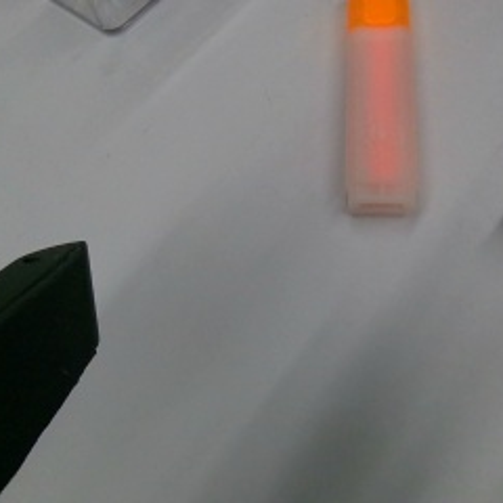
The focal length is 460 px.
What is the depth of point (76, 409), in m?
0.16
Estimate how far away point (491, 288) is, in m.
0.16
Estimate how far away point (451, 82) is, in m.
0.19
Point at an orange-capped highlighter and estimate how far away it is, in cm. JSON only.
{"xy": [380, 135], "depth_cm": 16.8}
